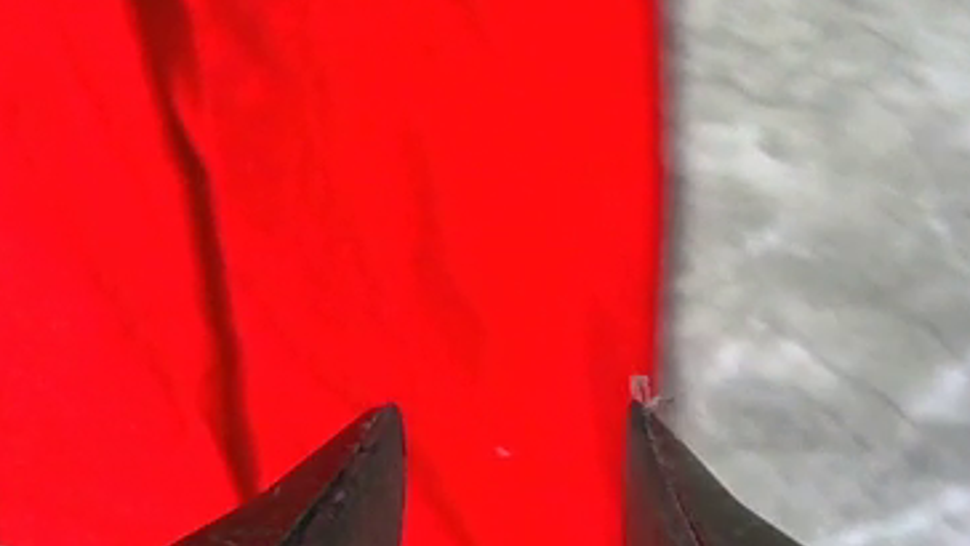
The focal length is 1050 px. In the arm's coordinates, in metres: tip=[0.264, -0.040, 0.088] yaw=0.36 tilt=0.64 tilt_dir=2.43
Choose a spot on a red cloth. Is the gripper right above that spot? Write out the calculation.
Red cloth: pixel (214, 6)
Where the gripper would land: (649, 285)
Offset right in the picture ≈ -0.096 m
Offset up in the picture ≈ 0.054 m
Picture right, in the arm's axes = (cos(yaw), sin(yaw)) = (cos(0.36), sin(0.36)) = (0.936, 0.352)
Picture up, in the arm's axes = (-sin(yaw), cos(yaw)) = (-0.352, 0.936)
Move = offset right × picture right + offset up × picture up = -0.096 × (0.936, 0.352) + 0.054 × (-0.352, 0.936) = (-0.109, 0.017) m
Goal = tip + move = (0.264, -0.040) + (-0.109, 0.017) = (0.155, -0.023) m
Length of the move = √((-0.109)² + 0.017²) = 0.110 m
Lined up (within 0.02 m)? 0.110 ≥ 0.02, so no
